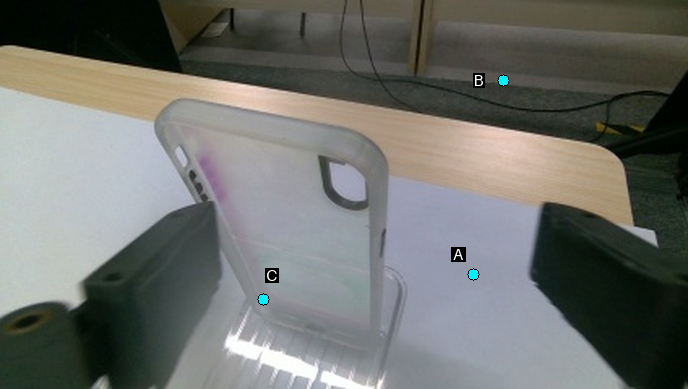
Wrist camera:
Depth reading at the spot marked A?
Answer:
The depth is 8.6 in.
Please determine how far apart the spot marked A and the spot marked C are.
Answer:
Roughly 5.0 in in a straight line.
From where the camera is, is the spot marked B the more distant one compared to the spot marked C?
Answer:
yes
